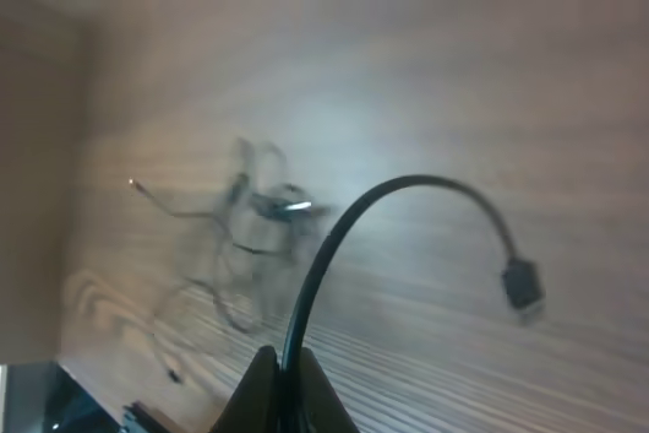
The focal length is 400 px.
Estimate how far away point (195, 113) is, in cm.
57.2
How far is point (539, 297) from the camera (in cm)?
26.8
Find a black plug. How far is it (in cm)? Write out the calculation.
Position in the image: (522, 285)
Edges: (514, 259), (528, 306)
Size in the image = √((528 - 514)² + (306 - 259)²) = 49 px
Physical size ≈ 3.3 cm
Distance from the camera = focal length · physical size / size in the image = 400 · 3.3 / 49 = 26.9 cm
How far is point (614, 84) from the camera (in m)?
0.246
